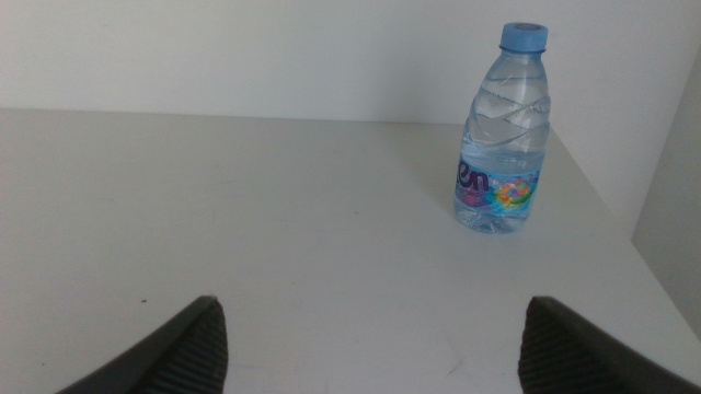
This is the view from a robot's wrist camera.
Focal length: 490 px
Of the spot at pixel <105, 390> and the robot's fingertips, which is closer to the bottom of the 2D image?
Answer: the spot at pixel <105, 390>
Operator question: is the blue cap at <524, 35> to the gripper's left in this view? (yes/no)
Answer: no
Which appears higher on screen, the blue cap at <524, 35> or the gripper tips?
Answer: the blue cap at <524, 35>
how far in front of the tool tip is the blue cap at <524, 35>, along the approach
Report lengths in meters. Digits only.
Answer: 0.262
